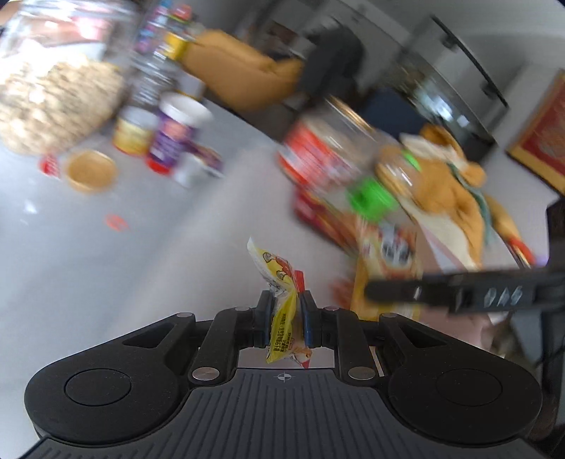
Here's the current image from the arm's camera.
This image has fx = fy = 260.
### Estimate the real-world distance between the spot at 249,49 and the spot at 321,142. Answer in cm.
131.3

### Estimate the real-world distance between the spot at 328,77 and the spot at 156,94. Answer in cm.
115.8

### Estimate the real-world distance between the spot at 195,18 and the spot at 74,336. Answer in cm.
395.6

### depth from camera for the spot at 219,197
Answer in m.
0.283

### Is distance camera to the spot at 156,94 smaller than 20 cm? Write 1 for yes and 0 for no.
0

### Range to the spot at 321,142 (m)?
0.371

